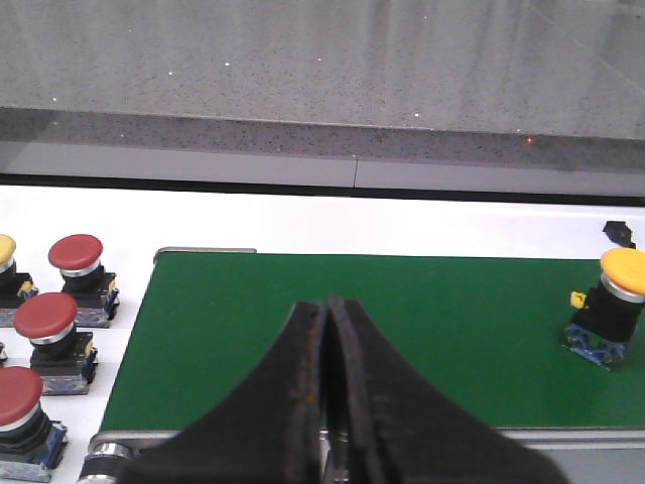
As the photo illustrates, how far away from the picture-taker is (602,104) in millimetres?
617

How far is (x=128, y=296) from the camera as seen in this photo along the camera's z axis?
44.7cm

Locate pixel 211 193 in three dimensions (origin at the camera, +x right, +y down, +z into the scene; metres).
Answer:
(-0.131, -0.033, 0.580)

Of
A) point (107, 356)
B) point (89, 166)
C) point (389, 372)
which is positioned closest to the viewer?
point (389, 372)

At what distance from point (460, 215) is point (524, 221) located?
0.07 m

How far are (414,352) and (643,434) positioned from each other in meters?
0.14

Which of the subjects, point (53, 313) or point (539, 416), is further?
point (53, 313)

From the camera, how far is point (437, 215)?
0.58m

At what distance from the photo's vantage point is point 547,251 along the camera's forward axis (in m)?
0.54

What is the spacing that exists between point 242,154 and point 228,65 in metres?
0.15

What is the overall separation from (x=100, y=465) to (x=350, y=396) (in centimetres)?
24.2

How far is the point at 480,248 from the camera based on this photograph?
1.752 feet

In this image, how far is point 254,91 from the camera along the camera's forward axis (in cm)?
58.2

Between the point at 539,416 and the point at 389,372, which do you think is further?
the point at 539,416

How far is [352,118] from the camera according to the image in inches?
21.49

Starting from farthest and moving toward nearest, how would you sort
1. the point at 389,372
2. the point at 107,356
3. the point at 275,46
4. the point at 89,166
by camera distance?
the point at 275,46 → the point at 89,166 → the point at 107,356 → the point at 389,372

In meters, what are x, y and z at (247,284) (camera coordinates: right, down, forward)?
(-0.057, 0.048, 0.372)

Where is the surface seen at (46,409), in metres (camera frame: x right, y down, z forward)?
(-0.197, 0.134, 0.357)

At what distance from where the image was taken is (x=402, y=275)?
390 millimetres

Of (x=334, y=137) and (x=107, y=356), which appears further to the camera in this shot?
(x=334, y=137)

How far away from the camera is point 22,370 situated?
296 mm

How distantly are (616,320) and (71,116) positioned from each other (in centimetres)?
52.1

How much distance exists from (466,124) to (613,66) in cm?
34.2
